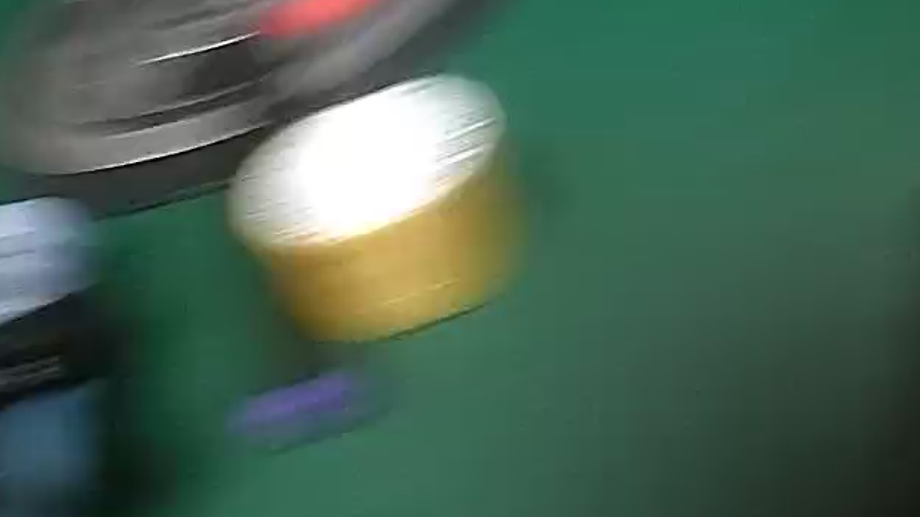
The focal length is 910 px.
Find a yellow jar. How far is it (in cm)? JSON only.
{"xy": [381, 214], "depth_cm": 16.4}
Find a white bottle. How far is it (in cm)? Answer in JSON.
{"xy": [14, 255], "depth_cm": 19.2}
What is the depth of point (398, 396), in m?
0.183
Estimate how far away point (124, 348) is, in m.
0.215
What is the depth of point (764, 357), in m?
0.164
